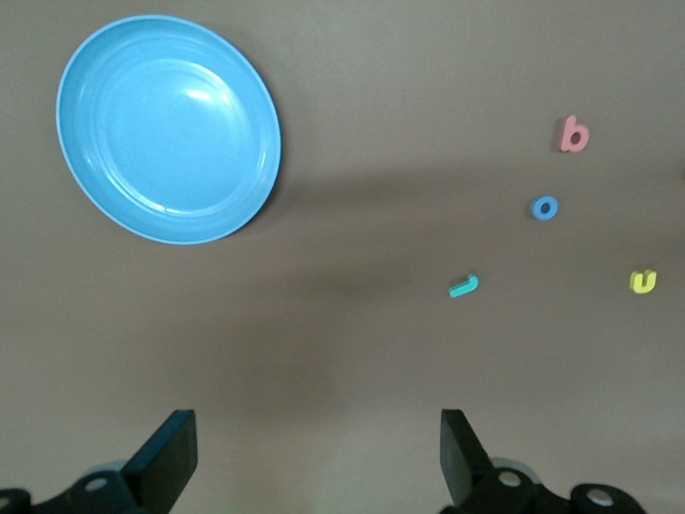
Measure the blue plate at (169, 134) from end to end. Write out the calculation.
Physical size ~ 19.4 cm
Endpoints: (94, 202), (241, 56)
Size in pixels = sqrt((241 - 94)**2 + (202 - 56)**2) = 207 px
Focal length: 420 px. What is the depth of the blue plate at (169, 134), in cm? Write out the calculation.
Depth = focal length * physical size / size in pixels = 420 * 19.4 / 207 = 39.4 cm
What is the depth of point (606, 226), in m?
0.432
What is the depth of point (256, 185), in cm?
39.6
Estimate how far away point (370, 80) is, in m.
0.378
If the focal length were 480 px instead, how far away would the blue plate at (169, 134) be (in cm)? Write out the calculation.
Depth = focal length * physical size / size in pixels = 480 * 19.4 / 207 = 45.0 cm
